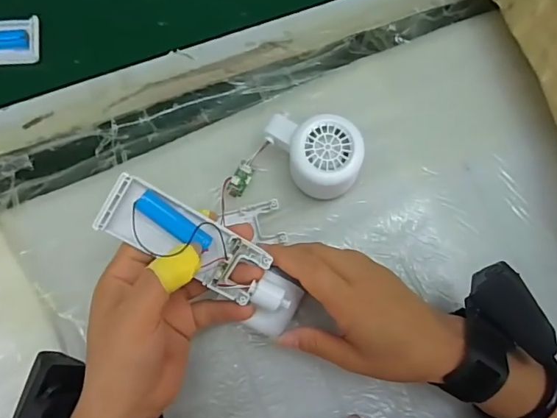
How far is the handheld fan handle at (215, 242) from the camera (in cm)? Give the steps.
Opposite edges: (109, 194), (296, 313)
Real size ≈ 14.4 cm
Apparent size = √((296 − 109)² + (313 − 194)²) = 222 px
Focal length ≈ 430 px
Depth = focal length × real size / apparent size = 430 × 14.4 / 222 = 27.9 cm
